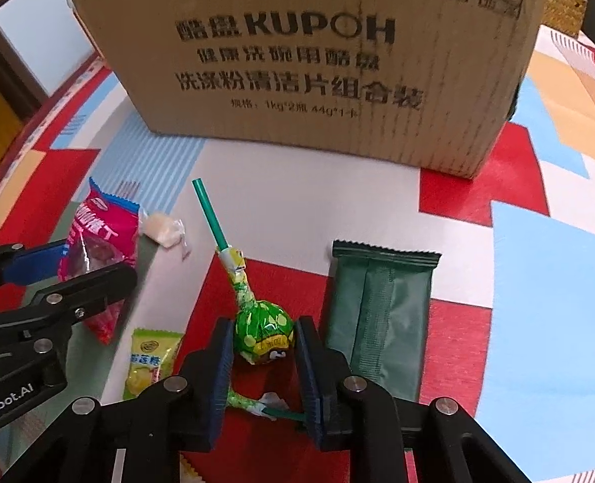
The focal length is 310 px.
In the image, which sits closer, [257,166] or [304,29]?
[304,29]

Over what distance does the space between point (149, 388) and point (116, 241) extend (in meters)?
0.080

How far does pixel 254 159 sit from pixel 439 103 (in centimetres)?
11.8

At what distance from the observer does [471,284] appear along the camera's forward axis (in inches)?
5.62

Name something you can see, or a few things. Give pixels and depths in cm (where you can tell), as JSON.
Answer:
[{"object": "yellow candy", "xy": [151, 360], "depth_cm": 12.9}, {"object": "green lollipop", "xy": [263, 329], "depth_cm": 11.0}, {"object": "stick", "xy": [211, 215]}, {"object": "dark green packet", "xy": [379, 313], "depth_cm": 13.2}]

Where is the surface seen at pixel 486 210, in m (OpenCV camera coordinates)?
(0.114, -0.018, 0.160)

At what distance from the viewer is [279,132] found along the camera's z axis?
0.181 metres

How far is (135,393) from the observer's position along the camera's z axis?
0.123 meters

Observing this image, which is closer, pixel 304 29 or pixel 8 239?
pixel 304 29

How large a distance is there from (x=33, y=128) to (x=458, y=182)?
0.463 m

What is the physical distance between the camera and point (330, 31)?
109mm

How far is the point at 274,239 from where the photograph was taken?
167 millimetres

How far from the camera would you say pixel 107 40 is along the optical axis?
0.423 ft

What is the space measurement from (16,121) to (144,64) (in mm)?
1060

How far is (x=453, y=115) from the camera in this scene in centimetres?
12.9

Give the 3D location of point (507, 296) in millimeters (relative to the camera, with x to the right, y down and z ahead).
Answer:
(113, 29, 137)

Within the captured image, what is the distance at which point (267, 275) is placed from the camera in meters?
0.158

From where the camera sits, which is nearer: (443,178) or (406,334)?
(406,334)
